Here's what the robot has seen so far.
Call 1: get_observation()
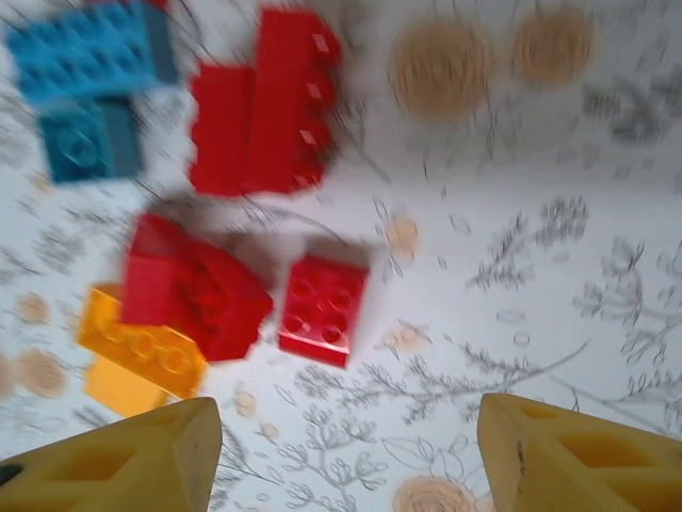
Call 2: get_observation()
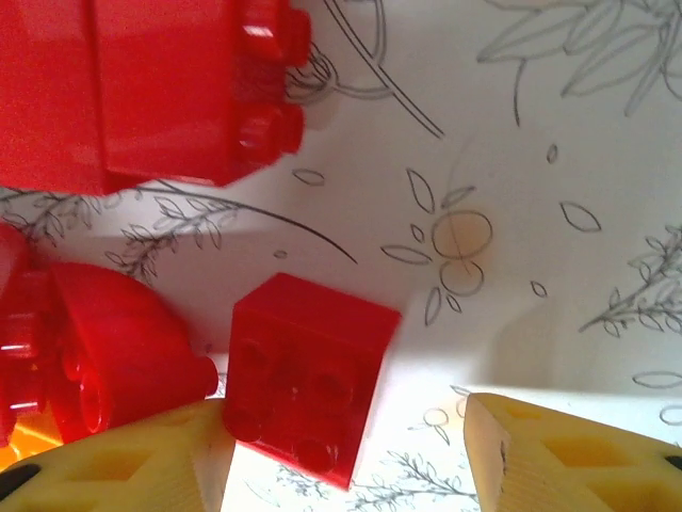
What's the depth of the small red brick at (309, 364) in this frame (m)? 0.082 m
